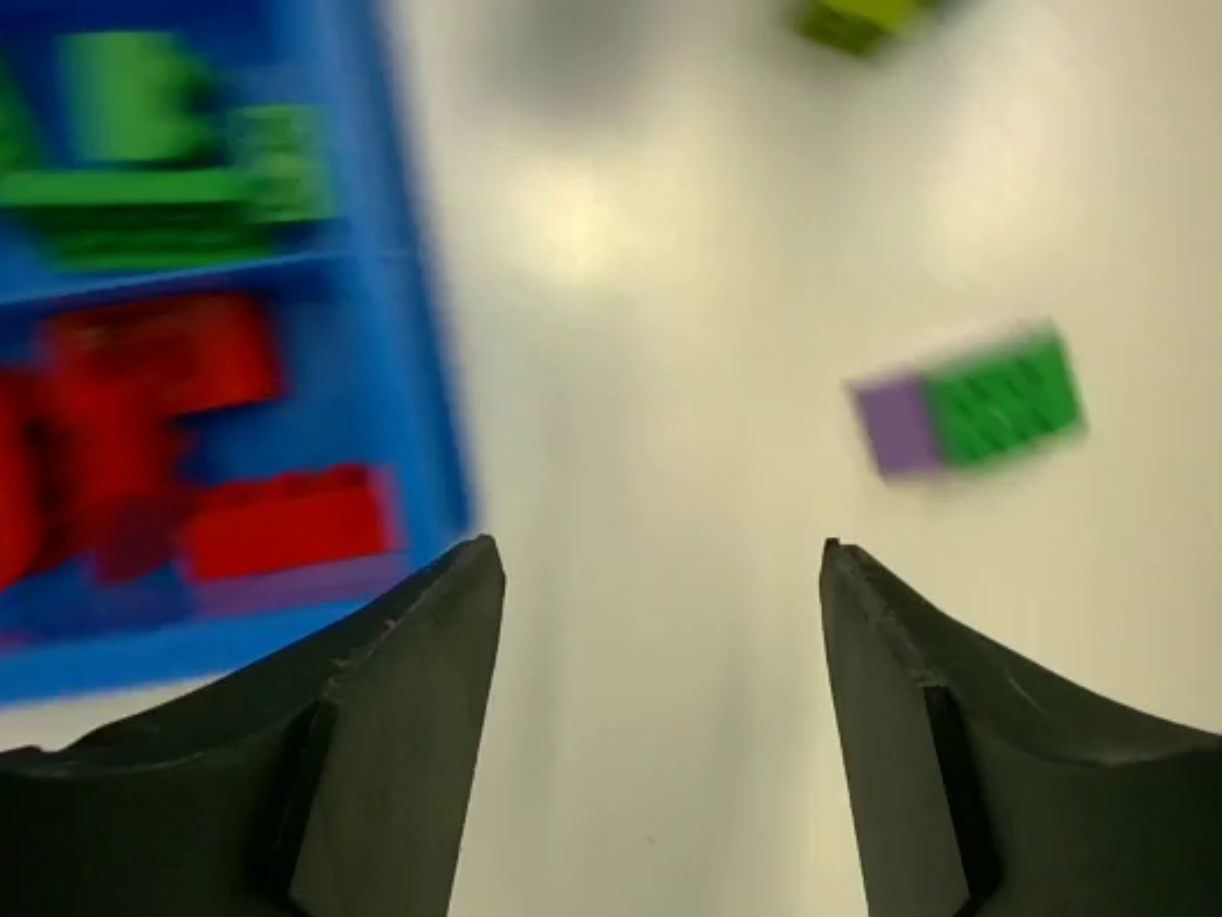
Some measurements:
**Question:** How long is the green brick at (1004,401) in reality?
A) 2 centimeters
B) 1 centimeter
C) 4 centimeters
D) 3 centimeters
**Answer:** C) 4 centimeters

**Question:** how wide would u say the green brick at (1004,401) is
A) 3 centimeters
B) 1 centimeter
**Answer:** A) 3 centimeters

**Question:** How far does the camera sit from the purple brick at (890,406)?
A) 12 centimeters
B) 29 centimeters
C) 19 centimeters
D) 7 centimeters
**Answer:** B) 29 centimeters

